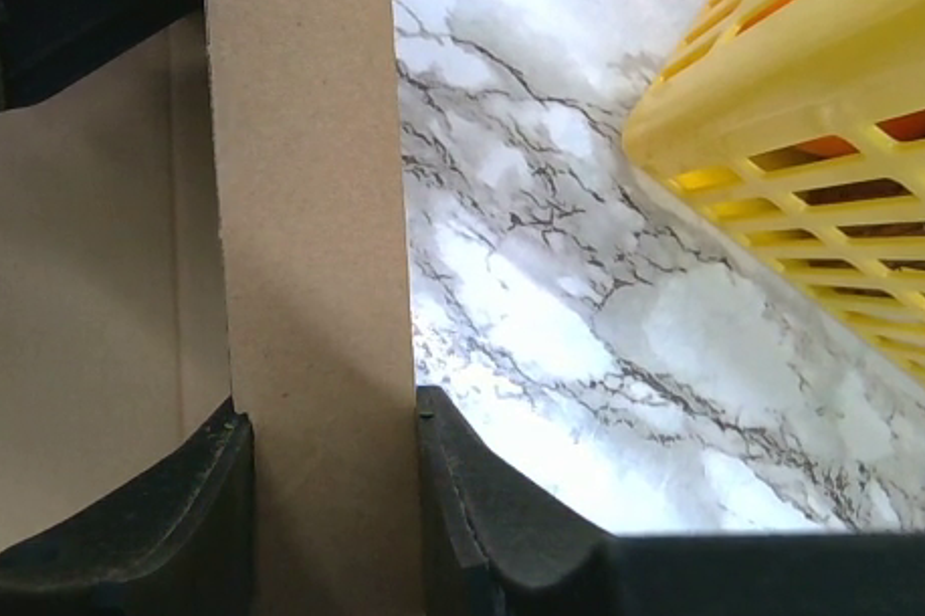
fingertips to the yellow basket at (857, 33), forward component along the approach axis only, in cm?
Approx. 3.9 cm.
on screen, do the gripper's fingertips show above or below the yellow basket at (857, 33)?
The gripper's fingertips appear below the yellow basket at (857, 33) in the photo.
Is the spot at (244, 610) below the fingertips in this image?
Yes.
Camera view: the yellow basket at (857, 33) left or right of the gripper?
Looks like right.
